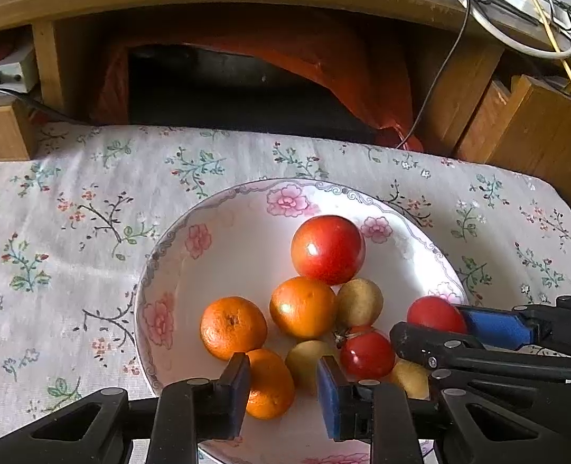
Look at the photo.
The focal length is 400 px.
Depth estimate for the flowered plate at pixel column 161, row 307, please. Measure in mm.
196 millimeters

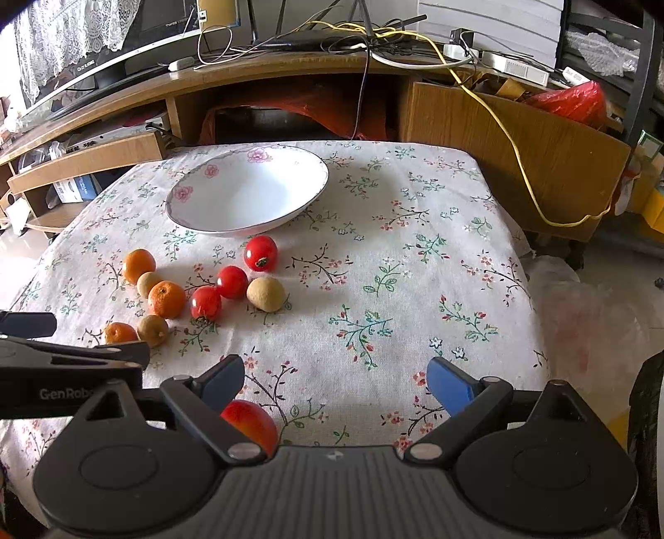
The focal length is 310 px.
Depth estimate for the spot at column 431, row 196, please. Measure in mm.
337 millimeters

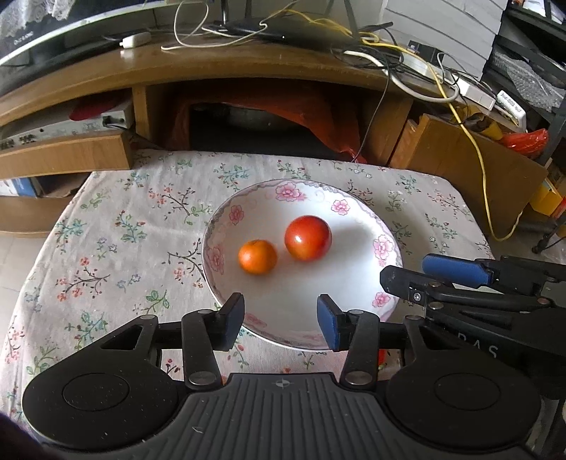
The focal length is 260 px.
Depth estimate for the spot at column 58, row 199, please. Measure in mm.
439 millimeters

